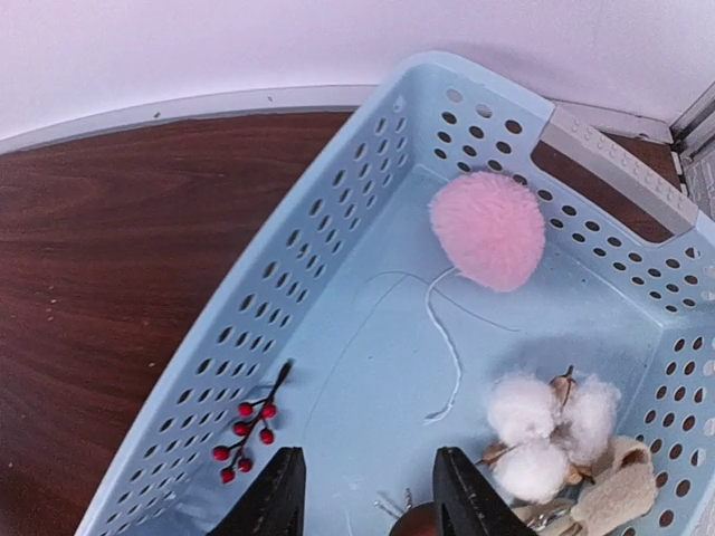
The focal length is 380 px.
Is the gripper's horizontal pixel coordinate smaller or larger than the pink pom-pom's, when x is measured from the left edge of the camera image?
Smaller.
Where, left or right, would the pink pom-pom be in a left-right mirrored copy of the picture?
Left.
